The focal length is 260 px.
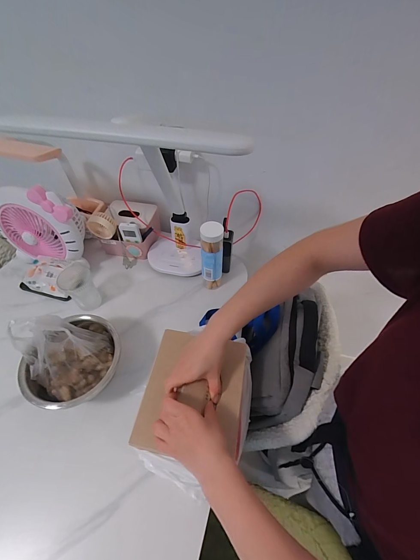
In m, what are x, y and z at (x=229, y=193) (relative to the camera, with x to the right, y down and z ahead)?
(0.058, -0.265, 0.804)

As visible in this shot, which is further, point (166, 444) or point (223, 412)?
point (223, 412)

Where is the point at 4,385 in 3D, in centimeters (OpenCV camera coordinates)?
(-47.5, 24.3, 60.8)

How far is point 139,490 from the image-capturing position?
0.49m

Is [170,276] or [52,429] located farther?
[170,276]

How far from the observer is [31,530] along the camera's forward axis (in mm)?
454

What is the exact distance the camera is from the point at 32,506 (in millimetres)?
474

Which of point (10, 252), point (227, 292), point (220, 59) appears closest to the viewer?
point (220, 59)

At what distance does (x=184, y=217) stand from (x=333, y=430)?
59.9 centimetres

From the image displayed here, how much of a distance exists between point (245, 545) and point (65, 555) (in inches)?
14.66

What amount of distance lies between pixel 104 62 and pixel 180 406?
2.051 ft

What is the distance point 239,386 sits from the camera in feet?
1.53

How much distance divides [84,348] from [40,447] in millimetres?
215

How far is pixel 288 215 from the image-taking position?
0.84m

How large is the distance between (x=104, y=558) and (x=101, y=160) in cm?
90.5

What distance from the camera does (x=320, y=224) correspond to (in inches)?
33.97

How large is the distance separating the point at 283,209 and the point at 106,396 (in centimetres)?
70.7

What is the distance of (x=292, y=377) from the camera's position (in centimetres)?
50.4

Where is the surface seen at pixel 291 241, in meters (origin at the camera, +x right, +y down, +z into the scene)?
(0.284, -0.136, 0.919)

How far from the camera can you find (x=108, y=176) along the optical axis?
0.85 meters

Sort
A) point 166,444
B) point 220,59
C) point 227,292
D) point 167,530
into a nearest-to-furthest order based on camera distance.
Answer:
point 220,59 → point 166,444 → point 167,530 → point 227,292

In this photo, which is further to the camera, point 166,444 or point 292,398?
point 292,398

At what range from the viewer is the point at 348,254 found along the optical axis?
1.169ft
